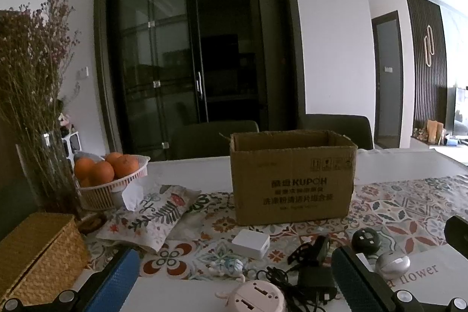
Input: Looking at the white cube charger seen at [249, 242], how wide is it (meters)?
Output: 0.060 meters
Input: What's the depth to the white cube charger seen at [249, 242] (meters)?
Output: 0.371 meters
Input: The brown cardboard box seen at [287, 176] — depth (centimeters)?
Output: 39.8 centimeters
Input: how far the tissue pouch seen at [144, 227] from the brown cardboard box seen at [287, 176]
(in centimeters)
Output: 26.4 centimeters
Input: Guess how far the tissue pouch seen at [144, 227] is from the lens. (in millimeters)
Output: 376 millimeters
